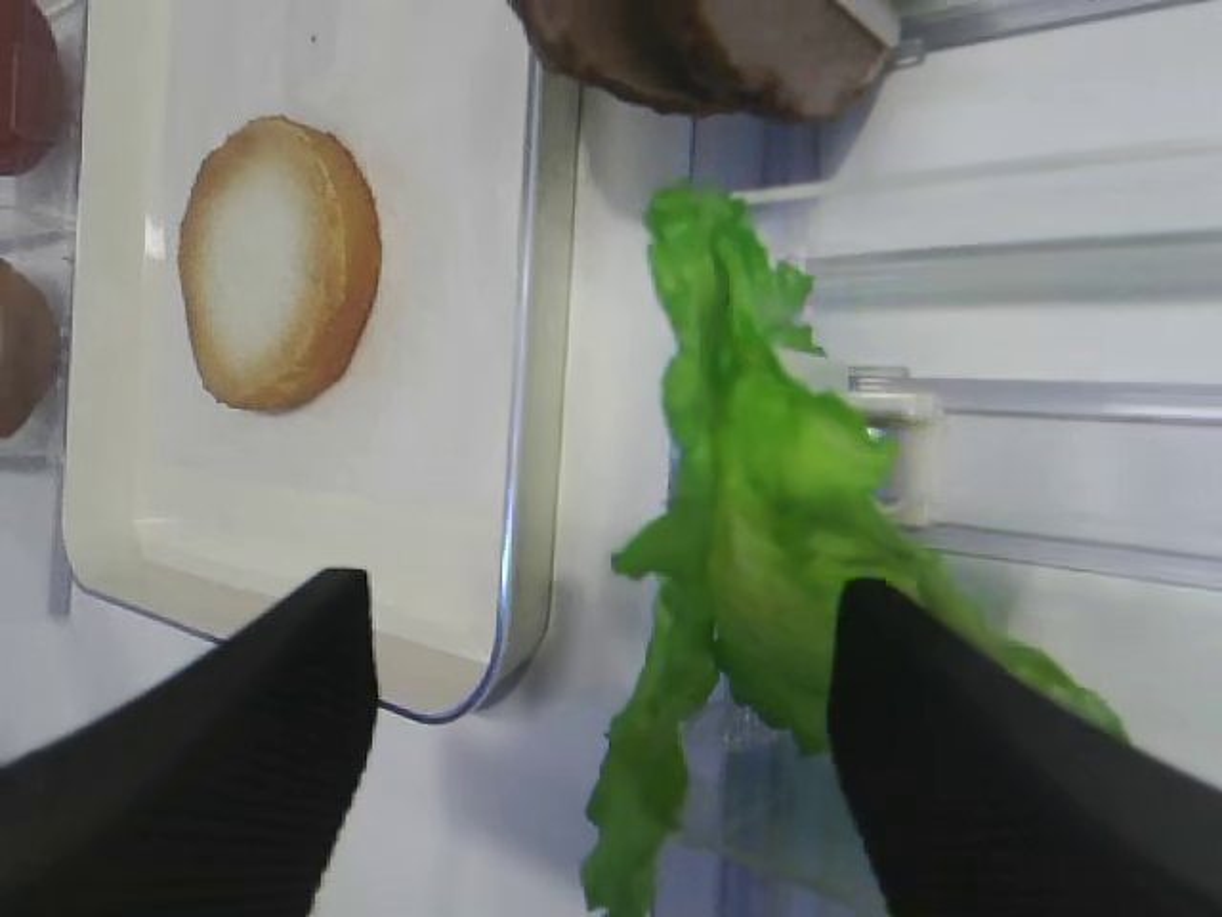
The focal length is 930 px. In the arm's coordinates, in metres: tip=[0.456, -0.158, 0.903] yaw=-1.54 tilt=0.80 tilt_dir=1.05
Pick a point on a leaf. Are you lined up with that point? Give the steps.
Leaf: pixel (764, 461)
Spot straight below the gripper: (720, 597)
Error right in the image ≈ 0.019 m
Error up in the image ≈ 0.021 m
Image right, in the arm's axes = (cos(yaw), sin(yaw)) = (cos(-1.54), sin(-1.54)) = (0.031, -1.000)
Image up, in the arm's axes = (-sin(yaw), cos(yaw)) = (1.000, 0.031)
Move = error right × image right + error up × image up = 0.019 × (0.031, -1.000) + 0.021 × (1.000, 0.031) = (0.022, -0.018) m
Target = tip + move = (0.456, -0.158) + (0.022, -0.018) = (0.478, -0.176) m
Length of the move = √(0.022² + (-0.018)²) = 0.028 m
Lined up (within 0.02 m)? 0.028 ≥ 0.02, so no
